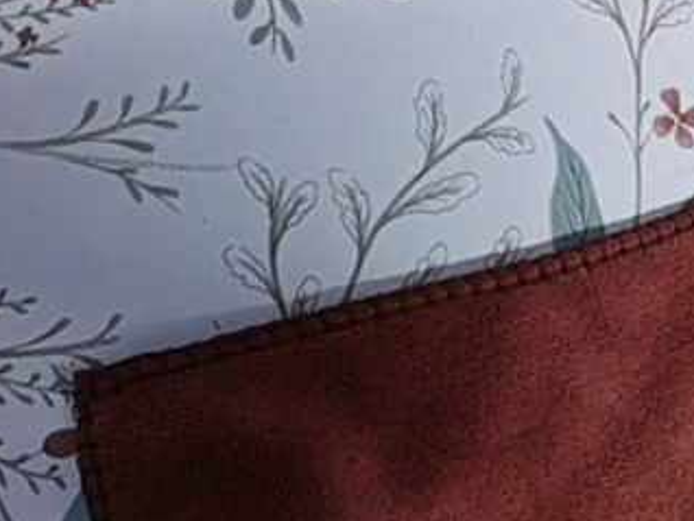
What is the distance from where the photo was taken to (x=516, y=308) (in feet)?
0.478

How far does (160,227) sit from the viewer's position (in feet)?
0.439

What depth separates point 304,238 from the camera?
0.139m

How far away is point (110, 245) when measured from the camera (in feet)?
0.433

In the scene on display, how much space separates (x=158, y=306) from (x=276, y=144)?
3.7cm

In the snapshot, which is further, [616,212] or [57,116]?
[616,212]

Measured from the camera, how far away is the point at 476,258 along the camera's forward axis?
14.5 cm

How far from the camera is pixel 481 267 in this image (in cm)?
14.5

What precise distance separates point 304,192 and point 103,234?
0.038 m

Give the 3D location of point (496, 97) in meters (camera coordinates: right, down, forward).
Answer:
(0.030, -0.033, 0.146)

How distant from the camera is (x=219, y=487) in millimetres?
132

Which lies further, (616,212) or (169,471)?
(616,212)

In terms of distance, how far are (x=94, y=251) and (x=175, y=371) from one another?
0.087 ft

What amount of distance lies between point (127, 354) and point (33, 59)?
2.29 inches

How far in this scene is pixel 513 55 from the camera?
0.482 ft

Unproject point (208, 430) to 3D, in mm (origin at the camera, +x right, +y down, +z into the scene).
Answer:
(-25, 31, 131)

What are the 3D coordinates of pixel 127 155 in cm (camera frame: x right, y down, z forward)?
(-4.1, -1.9, 13.3)

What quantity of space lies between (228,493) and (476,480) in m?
0.050

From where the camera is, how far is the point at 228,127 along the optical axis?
5.36 inches

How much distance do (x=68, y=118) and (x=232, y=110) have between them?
31mm
